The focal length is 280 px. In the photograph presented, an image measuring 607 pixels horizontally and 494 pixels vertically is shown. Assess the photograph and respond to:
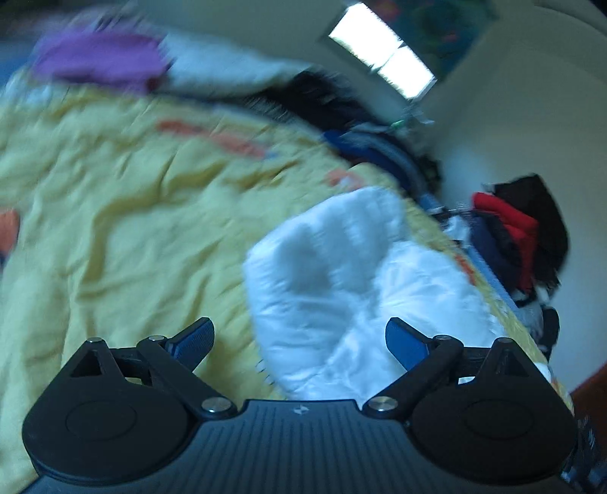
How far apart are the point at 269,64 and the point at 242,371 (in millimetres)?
912

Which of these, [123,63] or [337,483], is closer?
[337,483]

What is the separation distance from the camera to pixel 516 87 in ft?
6.082

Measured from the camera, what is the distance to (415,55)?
5.820 ft

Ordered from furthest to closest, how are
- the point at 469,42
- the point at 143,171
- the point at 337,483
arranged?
1. the point at 469,42
2. the point at 143,171
3. the point at 337,483

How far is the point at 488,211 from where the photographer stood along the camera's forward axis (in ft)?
5.117

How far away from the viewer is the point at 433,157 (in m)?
2.581

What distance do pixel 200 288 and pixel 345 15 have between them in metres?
2.139

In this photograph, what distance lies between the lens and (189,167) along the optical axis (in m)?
0.271

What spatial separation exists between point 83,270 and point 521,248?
1857 millimetres

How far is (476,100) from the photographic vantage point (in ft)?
7.319

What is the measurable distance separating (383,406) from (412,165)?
73.9 cm

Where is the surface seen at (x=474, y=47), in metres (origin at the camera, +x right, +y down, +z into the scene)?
(1.666, -1.962, 1.758)

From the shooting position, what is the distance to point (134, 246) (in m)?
0.169

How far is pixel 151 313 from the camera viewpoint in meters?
0.145

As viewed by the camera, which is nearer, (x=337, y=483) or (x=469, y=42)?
(x=337, y=483)

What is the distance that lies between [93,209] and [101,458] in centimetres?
19.2

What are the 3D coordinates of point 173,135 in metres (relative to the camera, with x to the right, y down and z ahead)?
(-0.167, -0.157, 0.327)

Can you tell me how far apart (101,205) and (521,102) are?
3182 millimetres

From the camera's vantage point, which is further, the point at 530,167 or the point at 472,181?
the point at 472,181

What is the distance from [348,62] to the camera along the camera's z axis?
1.728 m

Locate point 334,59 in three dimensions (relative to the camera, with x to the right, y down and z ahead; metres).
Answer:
(0.248, -1.398, 1.687)

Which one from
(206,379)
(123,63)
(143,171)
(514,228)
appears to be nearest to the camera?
(206,379)
